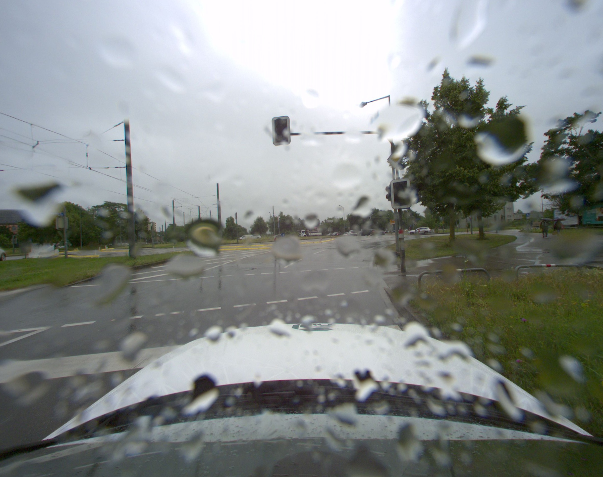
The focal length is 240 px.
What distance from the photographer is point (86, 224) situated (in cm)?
7294

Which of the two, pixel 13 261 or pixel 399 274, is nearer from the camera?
pixel 399 274

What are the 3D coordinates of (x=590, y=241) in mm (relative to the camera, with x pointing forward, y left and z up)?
(14561, -17904, -162)

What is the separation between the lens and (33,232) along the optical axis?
173 feet

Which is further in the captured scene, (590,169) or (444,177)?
(590,169)

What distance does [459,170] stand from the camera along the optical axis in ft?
43.8

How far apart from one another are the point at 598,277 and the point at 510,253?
737 cm

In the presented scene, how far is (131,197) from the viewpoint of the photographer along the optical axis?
14.8 metres

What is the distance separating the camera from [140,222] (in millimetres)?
73095

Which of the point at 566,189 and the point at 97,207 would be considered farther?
the point at 97,207

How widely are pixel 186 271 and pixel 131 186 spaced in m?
8.59

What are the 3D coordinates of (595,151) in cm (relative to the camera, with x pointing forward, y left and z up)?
(3257, -4131, 1205)

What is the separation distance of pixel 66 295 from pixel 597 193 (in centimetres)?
5090

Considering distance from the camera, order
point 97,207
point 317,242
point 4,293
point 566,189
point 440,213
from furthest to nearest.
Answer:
1. point 97,207
2. point 566,189
3. point 317,242
4. point 440,213
5. point 4,293

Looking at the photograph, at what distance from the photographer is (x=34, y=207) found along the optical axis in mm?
54678

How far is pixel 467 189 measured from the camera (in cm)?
1381

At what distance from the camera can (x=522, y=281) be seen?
4.60 meters

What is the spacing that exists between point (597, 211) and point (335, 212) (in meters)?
36.1

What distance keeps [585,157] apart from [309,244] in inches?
1591

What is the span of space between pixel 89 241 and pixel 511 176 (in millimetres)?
102786

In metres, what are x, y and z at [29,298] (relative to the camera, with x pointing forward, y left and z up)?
(6.47, 6.92, -1.49)

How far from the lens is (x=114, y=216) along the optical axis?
72454 millimetres

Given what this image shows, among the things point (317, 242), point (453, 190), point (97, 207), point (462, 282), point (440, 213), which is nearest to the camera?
point (462, 282)
